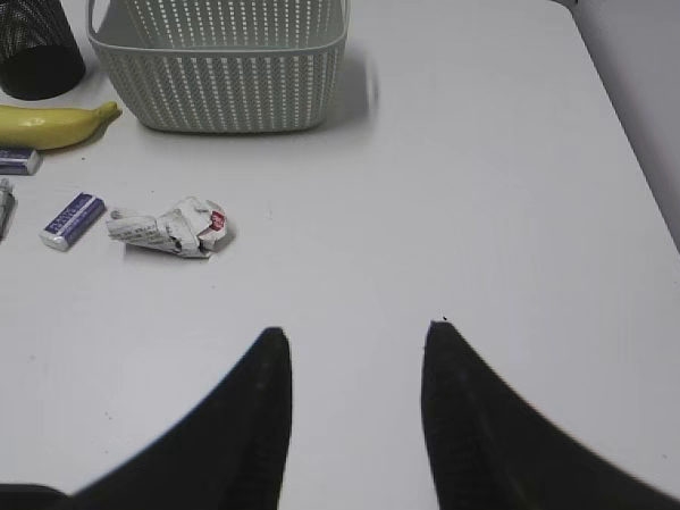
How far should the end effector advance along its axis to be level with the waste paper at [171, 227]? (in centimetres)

28.0 centimetres forward.

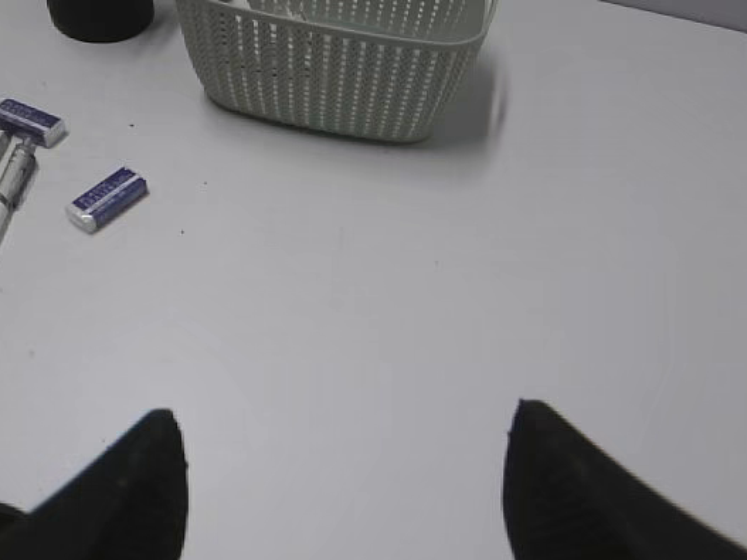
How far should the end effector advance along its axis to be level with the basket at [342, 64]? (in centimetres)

36.2 centimetres forward.

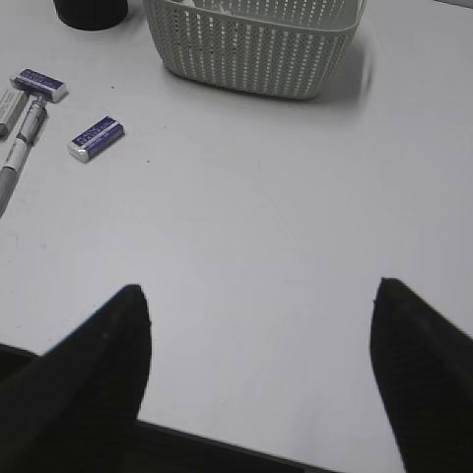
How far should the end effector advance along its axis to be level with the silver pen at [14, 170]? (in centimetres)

29.2 centimetres forward.

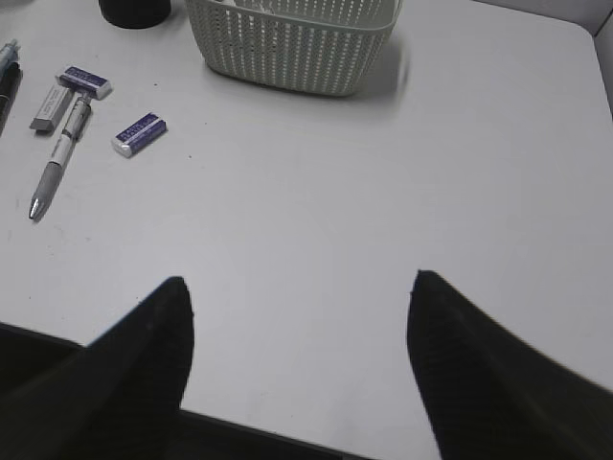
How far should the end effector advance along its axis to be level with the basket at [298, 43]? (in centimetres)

36.2 centimetres forward.

